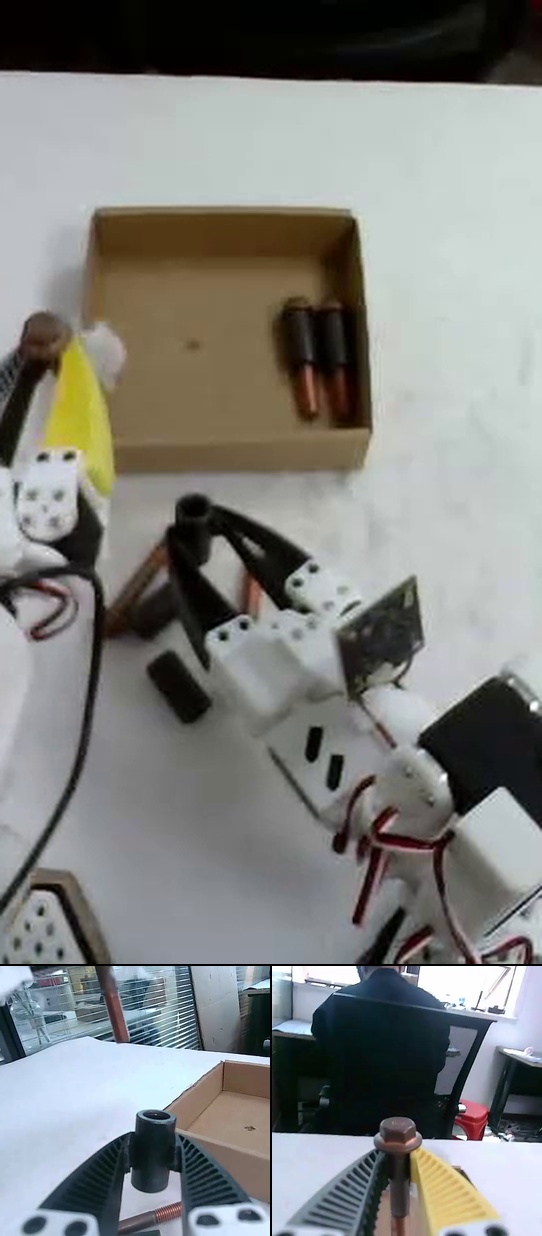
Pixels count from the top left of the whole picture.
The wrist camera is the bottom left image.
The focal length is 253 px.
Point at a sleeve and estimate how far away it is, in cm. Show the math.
Pixel: (153, 1129)
Edges: (150, 1192), (153, 1109)
Span in pixels = √((153 − 150)² + (1192 − 1109)²) = 83 px
Real span ≈ 3.9 cm
Depth = focal length × real span ÷ span in pixels = 253 × 3.9 ÷ 83 = 11.9 cm
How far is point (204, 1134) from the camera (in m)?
0.258
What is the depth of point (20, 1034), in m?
0.716
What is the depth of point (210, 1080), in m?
0.292
